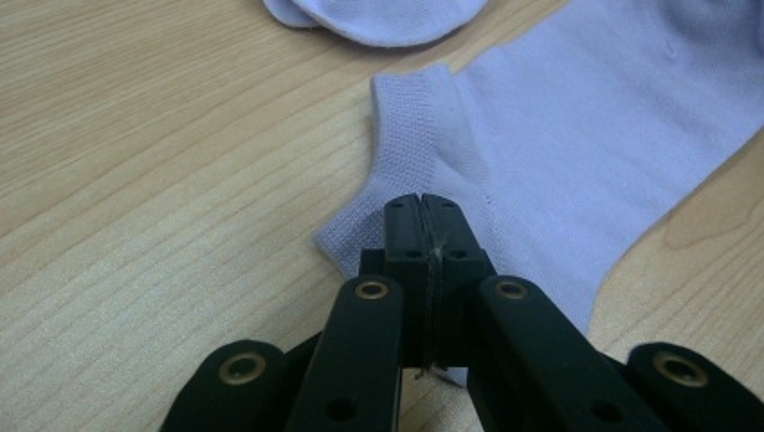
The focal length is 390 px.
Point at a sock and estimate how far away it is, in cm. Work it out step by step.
Pixel: (595, 114)
Endpoints: (374, 94), (706, 175)
Apparent size = sqrt((706 - 374)^2 + (175 - 94)^2) = 342 px
True size: about 11.7 cm
Depth = focal length * true size / apparent size = 390 * 11.7 / 342 = 13.3 cm
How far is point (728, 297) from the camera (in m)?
0.116
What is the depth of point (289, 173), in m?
0.121
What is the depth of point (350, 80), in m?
0.139
